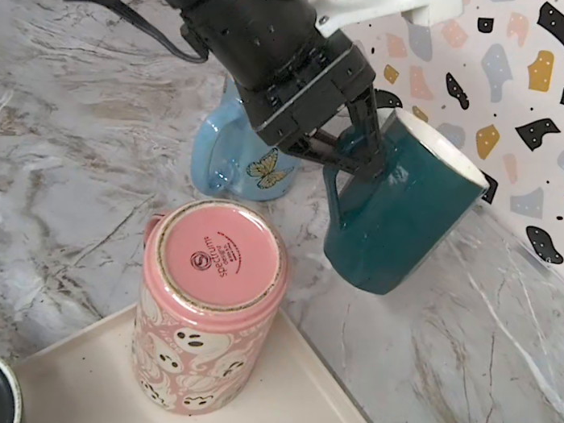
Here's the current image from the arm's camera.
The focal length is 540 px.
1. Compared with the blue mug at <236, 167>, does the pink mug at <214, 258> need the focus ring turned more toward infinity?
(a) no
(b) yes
a
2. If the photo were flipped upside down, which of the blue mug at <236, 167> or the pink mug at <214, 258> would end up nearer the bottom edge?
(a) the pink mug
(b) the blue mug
b
